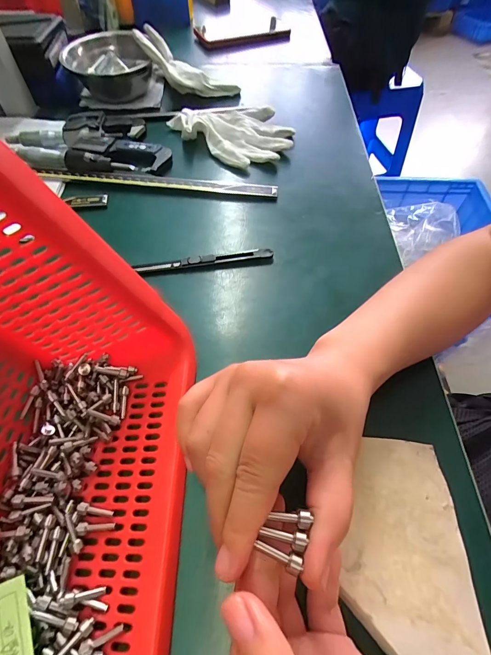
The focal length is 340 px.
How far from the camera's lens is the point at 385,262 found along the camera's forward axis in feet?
1.035

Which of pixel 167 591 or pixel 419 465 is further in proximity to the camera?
pixel 419 465

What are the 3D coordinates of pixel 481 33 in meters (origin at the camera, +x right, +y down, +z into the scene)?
(1.297, -1.613, 1.870)

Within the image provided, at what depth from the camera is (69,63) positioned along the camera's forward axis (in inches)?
16.64

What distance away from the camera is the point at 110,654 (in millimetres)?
172

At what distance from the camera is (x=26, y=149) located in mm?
373

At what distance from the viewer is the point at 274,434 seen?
0.144 meters

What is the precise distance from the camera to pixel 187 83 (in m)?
0.443

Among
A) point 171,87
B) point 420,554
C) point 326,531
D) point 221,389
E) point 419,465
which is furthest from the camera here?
point 171,87

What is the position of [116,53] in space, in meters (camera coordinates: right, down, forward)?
(-0.169, -0.357, 0.444)

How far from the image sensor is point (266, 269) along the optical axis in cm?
32.4

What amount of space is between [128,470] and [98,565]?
0.169ft

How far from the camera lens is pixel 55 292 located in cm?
19.7

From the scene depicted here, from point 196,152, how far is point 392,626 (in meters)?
0.458

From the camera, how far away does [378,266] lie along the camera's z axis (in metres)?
0.315

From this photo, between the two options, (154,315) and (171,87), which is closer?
(154,315)

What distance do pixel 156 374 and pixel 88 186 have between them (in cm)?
25.1

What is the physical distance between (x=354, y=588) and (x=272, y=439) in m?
0.114

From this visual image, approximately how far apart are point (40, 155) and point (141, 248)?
167mm

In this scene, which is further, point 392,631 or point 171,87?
point 171,87

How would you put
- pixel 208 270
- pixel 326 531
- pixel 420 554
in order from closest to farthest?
pixel 326 531 < pixel 420 554 < pixel 208 270

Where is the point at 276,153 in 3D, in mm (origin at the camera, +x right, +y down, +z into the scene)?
(35, -200, 393)

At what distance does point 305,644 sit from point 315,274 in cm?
25.6
